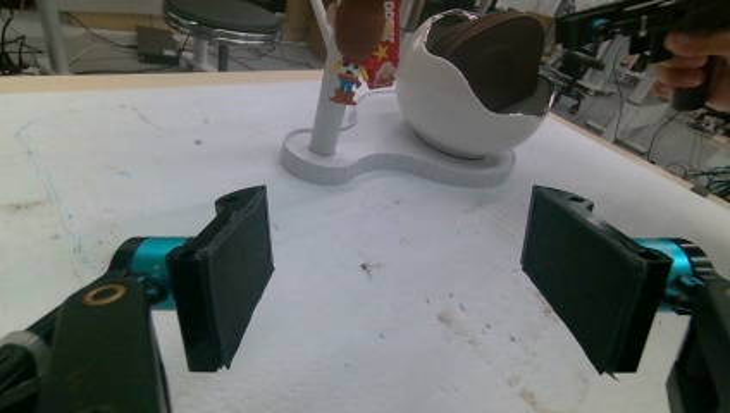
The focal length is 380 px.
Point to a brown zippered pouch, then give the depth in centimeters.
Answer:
(491,52), 30.1 centimeters

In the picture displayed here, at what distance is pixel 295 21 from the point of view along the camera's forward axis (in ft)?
8.544

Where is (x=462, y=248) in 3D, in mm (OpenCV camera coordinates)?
(66, 28, 253)

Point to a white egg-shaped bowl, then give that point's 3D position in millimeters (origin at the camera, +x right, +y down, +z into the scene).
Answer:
(448,110), at (65, -75, 291)

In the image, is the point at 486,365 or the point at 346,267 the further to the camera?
the point at 346,267

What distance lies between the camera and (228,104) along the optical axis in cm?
33.0

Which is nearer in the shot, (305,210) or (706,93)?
(305,210)

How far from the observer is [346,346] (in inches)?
6.74

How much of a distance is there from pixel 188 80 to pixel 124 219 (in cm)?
20.6

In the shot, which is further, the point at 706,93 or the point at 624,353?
the point at 706,93

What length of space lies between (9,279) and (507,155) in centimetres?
37.0

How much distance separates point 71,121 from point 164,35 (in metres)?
2.126

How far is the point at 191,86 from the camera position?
1.106ft

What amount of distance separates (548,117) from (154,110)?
54.7cm

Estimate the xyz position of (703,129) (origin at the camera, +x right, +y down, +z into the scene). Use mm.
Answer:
(3715, -843, 4077)

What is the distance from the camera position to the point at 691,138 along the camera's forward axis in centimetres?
350.6

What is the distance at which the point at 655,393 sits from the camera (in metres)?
0.198

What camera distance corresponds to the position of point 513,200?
32.8cm

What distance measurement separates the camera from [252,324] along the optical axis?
16.7 centimetres

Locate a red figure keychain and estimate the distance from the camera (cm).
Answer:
[365, 43], 20.1 cm
